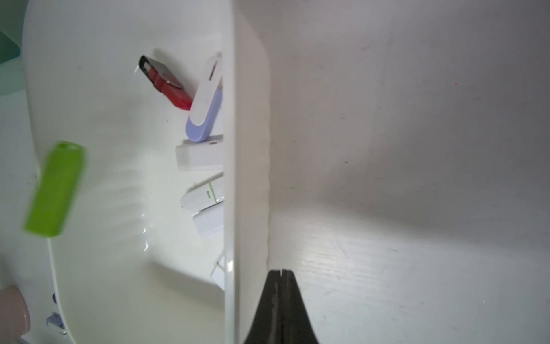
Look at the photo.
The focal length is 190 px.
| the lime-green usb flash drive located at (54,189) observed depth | 13.3 cm. |
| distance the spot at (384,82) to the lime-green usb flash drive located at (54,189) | 22.3 cm. |
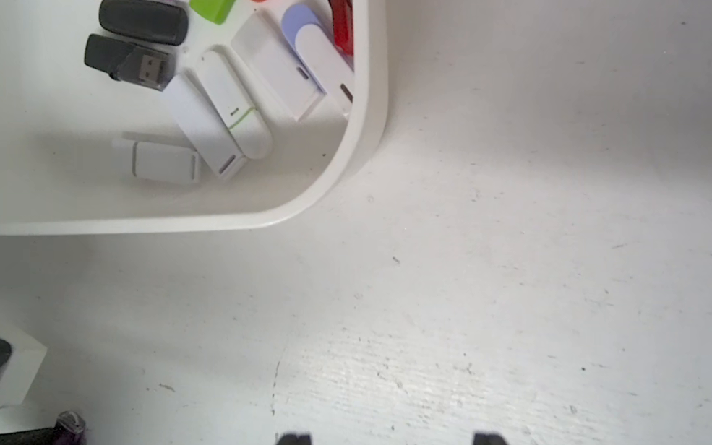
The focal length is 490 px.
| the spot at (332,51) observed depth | 22.5 cm. |
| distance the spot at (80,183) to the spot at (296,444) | 25.2 cm. |
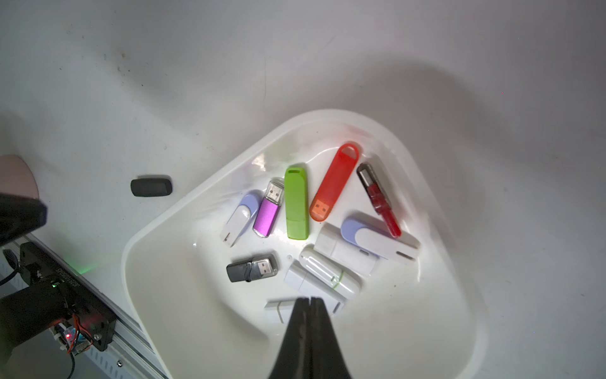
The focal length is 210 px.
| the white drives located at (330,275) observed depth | 18.9 cm. |
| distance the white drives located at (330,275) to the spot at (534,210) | 14.9 cm. |
